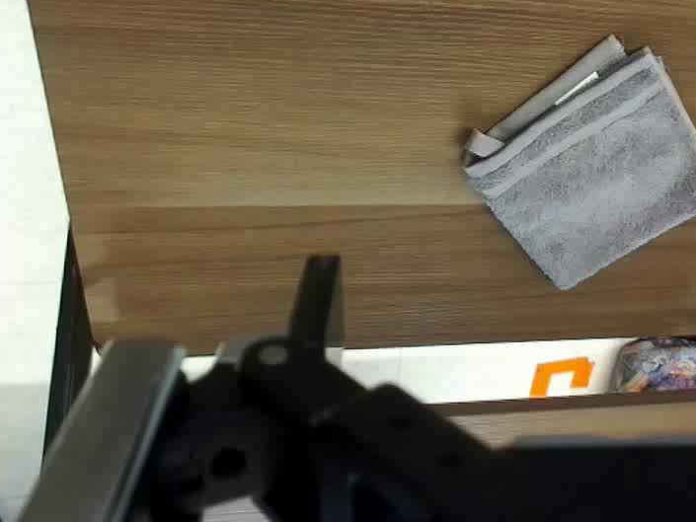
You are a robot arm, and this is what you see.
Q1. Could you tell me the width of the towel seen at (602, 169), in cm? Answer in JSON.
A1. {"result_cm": 17.7}

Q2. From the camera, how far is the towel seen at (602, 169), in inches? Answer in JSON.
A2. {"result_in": 24.1}

